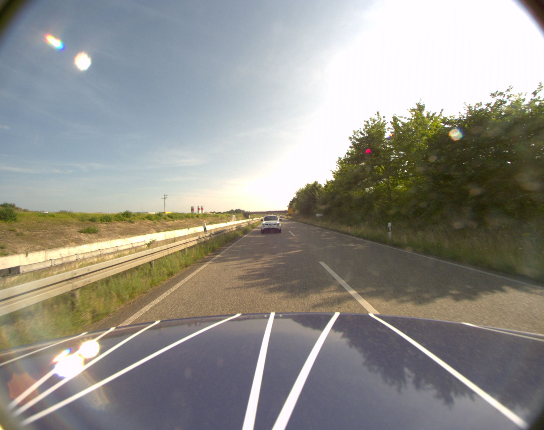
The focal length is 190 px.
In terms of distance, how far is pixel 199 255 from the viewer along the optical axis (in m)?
7.56

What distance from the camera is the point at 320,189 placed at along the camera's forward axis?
166ft

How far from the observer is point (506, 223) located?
8.14 m

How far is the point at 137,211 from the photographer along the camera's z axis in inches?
2950

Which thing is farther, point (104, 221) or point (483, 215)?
point (104, 221)

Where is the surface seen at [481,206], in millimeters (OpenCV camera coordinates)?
(9772, -485, 8962)

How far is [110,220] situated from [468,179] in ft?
239

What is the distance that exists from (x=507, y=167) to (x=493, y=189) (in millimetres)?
1080

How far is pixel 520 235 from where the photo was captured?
7190 millimetres

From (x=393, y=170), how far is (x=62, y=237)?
5610cm

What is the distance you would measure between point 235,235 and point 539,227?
14.6 m

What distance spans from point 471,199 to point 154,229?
7440 cm

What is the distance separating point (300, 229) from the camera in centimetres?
2136

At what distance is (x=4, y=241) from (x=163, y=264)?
45661 millimetres

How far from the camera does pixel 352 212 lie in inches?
976

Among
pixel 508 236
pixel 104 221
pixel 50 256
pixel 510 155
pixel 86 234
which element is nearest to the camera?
pixel 508 236

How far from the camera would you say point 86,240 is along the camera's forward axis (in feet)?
133

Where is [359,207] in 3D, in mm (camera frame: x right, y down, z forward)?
(10141, -1126, 22343)

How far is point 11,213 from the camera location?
35472 mm

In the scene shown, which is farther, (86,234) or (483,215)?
(86,234)

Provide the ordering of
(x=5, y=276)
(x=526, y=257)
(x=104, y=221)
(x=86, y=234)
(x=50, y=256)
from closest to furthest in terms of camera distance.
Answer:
1. (x=526, y=257)
2. (x=5, y=276)
3. (x=50, y=256)
4. (x=86, y=234)
5. (x=104, y=221)

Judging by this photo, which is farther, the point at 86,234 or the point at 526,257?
the point at 86,234

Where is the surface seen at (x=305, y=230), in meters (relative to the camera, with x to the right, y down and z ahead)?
(3.45, 1.39, 20.56)
